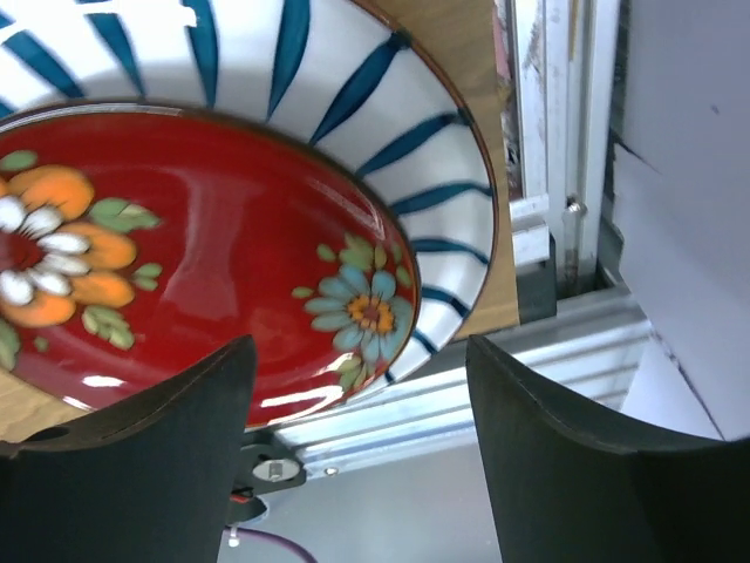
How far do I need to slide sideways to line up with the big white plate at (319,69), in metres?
Left by 0.010 metres

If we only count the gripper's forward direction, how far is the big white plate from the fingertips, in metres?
0.044 metres

